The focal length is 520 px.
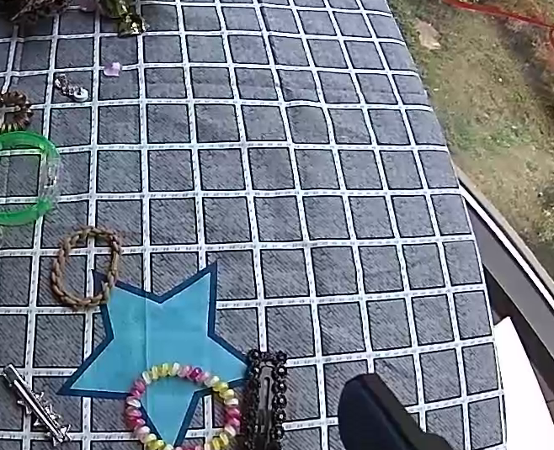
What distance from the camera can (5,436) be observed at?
0.28 metres

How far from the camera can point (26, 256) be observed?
1.105 feet

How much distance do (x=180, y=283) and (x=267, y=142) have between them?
5.52 inches

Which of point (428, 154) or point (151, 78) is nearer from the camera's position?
point (151, 78)

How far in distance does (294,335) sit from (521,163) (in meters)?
0.71

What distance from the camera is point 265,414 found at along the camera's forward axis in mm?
329

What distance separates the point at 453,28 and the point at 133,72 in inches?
22.57

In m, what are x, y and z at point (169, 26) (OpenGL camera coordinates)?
(-0.094, 0.190, -0.462)

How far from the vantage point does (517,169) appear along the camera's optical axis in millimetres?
893

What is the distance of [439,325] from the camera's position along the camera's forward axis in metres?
0.39

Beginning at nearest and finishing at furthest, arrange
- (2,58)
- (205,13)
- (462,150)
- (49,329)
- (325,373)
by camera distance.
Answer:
(49,329), (325,373), (2,58), (205,13), (462,150)

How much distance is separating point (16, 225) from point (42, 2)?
0.20m

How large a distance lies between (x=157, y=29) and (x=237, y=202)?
19.4 cm

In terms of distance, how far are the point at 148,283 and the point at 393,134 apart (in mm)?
258

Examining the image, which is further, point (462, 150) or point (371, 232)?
point (462, 150)

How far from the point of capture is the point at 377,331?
0.38 metres

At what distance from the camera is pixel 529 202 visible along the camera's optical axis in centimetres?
92.0

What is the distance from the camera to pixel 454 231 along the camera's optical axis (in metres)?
0.43

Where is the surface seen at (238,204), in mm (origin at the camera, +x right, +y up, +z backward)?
(-29, 15, -393)

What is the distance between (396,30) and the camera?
1.736ft

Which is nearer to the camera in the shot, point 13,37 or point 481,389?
point 481,389

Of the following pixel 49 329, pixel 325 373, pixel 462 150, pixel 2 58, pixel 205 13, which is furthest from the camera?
pixel 462 150

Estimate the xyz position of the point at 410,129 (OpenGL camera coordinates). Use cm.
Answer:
(12.8, 8.6, -46.9)
